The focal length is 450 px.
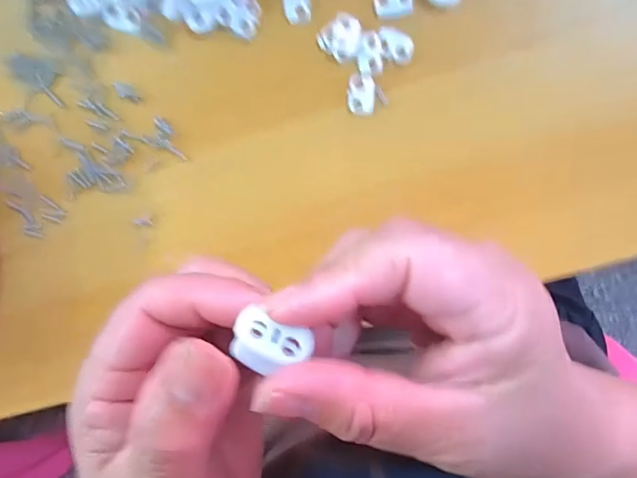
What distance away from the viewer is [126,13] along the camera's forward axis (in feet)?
0.804

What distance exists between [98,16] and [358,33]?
13.8cm

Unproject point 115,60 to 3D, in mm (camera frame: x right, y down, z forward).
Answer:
(-108, -96, 253)

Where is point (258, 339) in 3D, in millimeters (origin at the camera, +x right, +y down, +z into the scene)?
(-17, 28, 127)

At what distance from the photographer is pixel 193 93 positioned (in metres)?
0.249

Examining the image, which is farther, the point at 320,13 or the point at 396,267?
the point at 320,13

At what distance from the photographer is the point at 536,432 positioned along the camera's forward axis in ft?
0.411

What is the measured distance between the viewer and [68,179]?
0.870 feet

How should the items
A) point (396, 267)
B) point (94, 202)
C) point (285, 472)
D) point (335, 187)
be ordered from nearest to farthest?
point (396, 267) < point (285, 472) < point (335, 187) < point (94, 202)

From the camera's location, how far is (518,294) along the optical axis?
0.113m

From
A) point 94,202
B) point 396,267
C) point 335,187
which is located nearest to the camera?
point 396,267

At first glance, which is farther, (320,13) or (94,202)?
(94,202)

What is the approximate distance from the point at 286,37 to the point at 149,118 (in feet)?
0.283

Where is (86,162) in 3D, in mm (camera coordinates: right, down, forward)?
(-127, -42, 261)

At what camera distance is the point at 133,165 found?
25.9 cm

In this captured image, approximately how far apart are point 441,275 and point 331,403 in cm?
4.4

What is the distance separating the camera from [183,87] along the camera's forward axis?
0.249 metres

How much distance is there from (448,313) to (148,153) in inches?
8.01

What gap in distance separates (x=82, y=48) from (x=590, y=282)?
791 mm

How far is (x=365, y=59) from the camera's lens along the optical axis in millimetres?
227

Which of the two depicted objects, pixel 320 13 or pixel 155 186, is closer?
pixel 320 13

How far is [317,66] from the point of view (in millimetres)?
236

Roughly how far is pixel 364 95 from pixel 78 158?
161 mm
